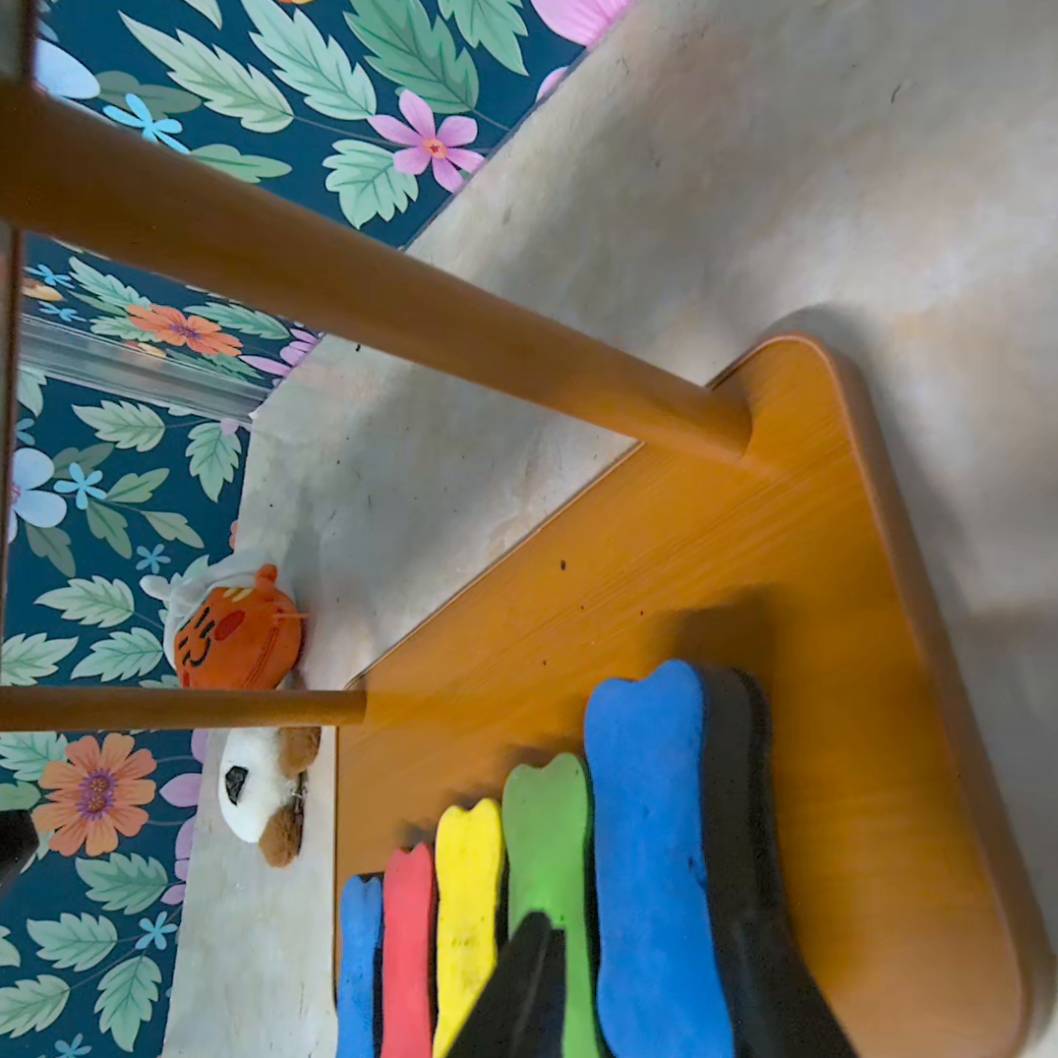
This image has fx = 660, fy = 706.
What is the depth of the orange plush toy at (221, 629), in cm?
43.0
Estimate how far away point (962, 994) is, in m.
0.106
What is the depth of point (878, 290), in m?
0.145
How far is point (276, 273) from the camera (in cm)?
9.4
